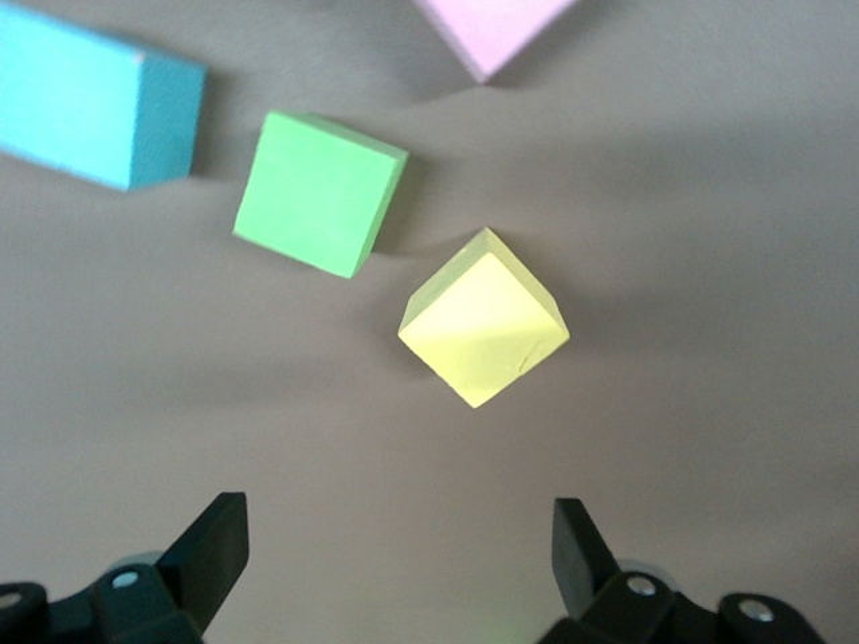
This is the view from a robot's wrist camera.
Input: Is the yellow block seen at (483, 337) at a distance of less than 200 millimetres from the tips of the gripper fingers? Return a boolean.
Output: true
